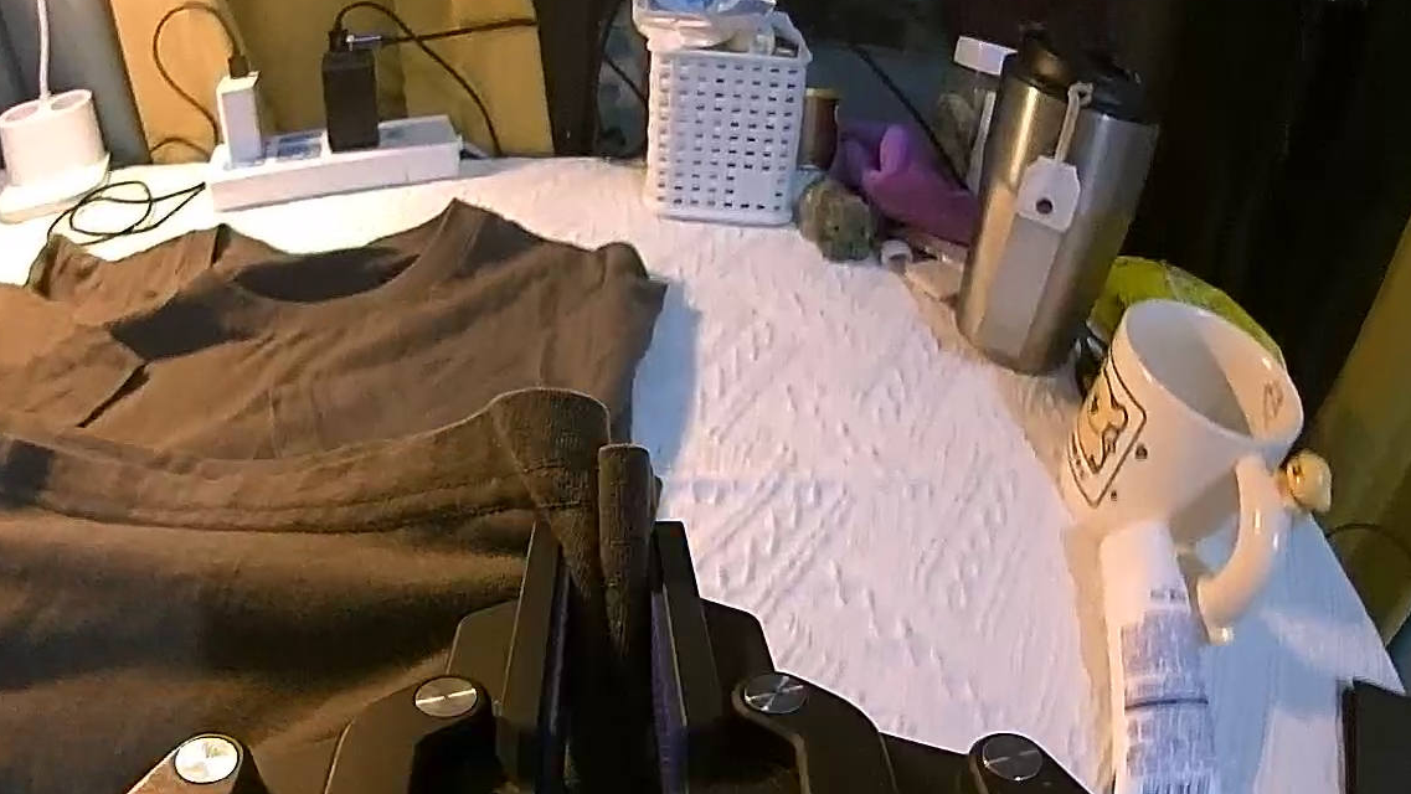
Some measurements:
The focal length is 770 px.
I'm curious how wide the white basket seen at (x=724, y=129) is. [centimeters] Best guess: 9.5 cm.
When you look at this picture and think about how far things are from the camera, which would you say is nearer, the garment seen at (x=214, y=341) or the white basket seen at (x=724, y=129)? The garment.
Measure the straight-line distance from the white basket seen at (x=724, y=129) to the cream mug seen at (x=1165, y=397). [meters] About 0.304 m apart.
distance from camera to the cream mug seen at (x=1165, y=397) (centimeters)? Roughly 23.0 cm.
